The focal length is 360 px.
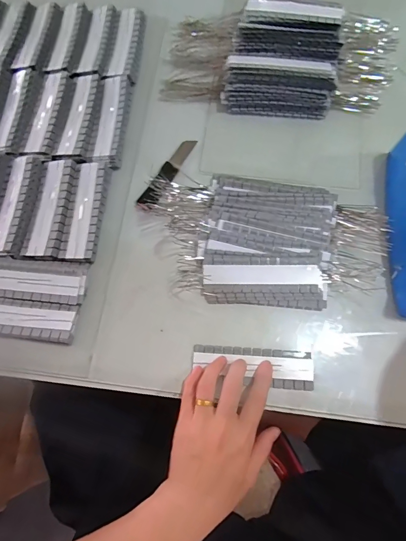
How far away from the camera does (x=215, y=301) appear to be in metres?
0.402

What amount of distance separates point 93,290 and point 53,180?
0.147 m

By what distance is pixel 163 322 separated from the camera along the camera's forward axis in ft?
1.313

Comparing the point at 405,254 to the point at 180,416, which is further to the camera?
the point at 405,254

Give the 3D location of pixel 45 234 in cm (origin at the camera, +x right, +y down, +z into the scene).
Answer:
(-18.2, -4.1, 41.6)

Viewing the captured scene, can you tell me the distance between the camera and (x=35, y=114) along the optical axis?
0.476m

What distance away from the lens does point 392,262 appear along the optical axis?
0.400 meters

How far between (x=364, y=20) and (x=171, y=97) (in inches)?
10.92

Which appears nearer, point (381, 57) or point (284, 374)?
point (284, 374)

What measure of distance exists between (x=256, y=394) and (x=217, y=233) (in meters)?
0.177

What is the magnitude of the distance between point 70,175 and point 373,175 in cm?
37.6

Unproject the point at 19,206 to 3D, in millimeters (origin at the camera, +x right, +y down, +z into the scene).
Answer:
(-220, -76, 434)

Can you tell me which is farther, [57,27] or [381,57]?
[57,27]

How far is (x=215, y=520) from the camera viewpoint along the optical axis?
0.319 metres

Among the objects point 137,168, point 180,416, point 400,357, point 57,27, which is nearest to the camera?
point 180,416

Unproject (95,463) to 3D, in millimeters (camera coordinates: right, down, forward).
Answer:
(-149, 267, 499)

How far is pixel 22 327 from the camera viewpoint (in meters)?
0.384

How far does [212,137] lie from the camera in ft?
1.552

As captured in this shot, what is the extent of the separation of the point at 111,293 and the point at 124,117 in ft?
0.781

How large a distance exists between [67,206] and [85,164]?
6.1 centimetres

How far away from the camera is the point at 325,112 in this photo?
47.7 centimetres

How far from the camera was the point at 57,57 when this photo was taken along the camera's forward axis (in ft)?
1.693

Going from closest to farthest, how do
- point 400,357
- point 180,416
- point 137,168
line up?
point 180,416, point 400,357, point 137,168
